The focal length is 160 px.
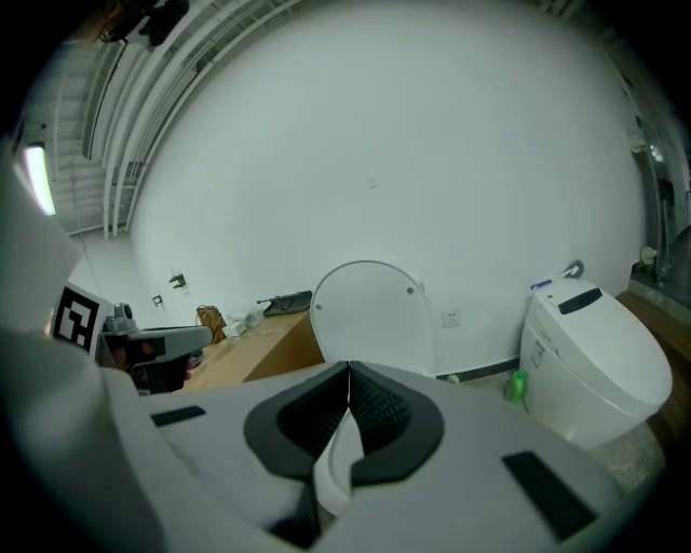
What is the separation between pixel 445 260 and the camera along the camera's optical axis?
57.8cm

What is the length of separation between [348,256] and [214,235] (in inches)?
34.70

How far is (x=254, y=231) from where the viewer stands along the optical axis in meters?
0.754

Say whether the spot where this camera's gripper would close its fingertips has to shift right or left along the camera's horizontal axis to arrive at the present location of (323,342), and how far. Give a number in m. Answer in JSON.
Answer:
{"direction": "left", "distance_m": 0.076}

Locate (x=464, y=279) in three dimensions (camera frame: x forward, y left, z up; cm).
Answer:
(57.8, -47.2, 0.1)

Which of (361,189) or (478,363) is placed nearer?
(361,189)

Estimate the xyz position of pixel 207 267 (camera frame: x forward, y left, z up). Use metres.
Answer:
(0.950, 0.995, 0.086)

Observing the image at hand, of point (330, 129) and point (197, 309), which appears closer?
point (330, 129)

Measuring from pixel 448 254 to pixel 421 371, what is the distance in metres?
0.434

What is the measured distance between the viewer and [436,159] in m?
0.470

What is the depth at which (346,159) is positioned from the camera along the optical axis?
0.552 metres

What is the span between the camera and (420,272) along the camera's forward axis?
0.619m

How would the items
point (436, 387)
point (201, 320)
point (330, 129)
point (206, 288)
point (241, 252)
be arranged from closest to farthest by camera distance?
point (436, 387)
point (330, 129)
point (201, 320)
point (241, 252)
point (206, 288)

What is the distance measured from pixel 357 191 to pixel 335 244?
0.230m

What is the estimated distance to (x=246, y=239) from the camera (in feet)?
2.568

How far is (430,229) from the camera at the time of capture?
0.559 metres

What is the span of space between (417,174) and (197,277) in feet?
5.214

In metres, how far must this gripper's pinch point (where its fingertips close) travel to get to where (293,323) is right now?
0.568

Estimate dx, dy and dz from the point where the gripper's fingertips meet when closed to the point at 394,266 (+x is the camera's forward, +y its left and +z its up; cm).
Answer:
(31.2, -13.0, 8.7)

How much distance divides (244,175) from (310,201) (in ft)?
1.403

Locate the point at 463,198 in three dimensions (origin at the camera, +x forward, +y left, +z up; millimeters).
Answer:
(487, -424, 297)

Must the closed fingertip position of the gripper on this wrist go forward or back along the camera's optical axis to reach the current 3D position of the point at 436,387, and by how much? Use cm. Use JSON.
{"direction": "back", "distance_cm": 4.1}

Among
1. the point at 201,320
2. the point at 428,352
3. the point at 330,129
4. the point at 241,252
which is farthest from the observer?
the point at 241,252

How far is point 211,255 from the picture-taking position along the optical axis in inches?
35.65

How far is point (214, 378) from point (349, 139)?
958 millimetres

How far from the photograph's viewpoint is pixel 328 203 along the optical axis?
62.4 cm

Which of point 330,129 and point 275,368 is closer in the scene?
point 275,368
